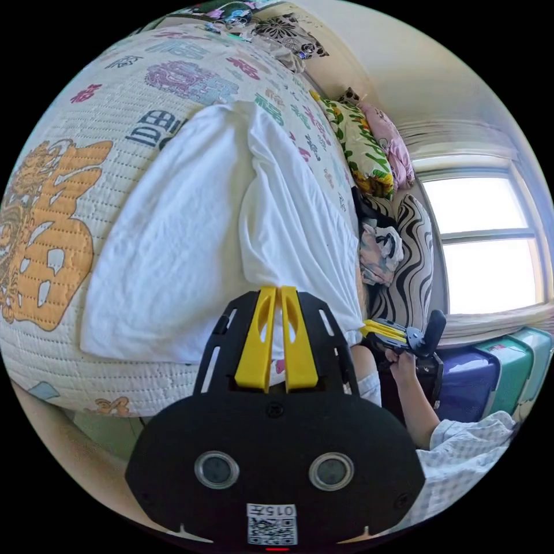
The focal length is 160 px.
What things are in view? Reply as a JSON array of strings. ["white garment", "bed with patterned cover", "grippers with yellow fingers", "cushions", "window", "plastic bins", "person's arm"]
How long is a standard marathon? About 42.2 kilometres
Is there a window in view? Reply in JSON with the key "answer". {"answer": "yes"}
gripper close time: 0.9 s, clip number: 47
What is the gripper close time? The gripper close time is 0.9 s.
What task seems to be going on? Folding white clothing on a bed
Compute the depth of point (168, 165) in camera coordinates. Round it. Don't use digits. Eleven centimetres.
